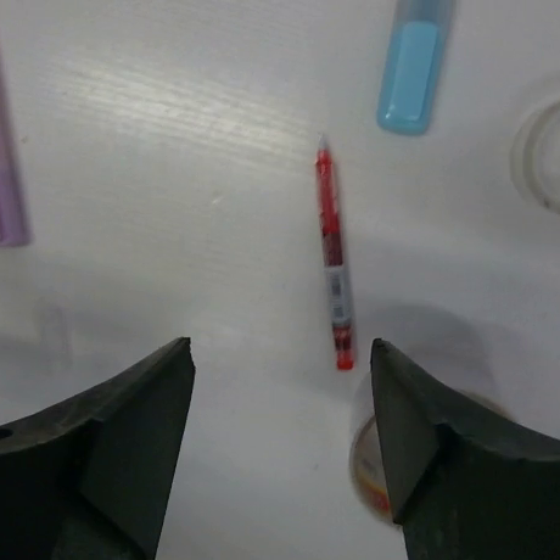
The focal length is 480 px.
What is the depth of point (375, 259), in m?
0.248
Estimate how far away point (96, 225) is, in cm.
25.9
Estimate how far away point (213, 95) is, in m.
0.235
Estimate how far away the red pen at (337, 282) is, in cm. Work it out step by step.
Physical size ~ 11.9 cm
Endpoints: (320, 142), (348, 369)
Size in pixels = sqrt((348 - 320)**2 + (369 - 142)**2) = 229 px
Depth = focal length * physical size / size in pixels = 480 * 11.9 / 229 = 24.9 cm
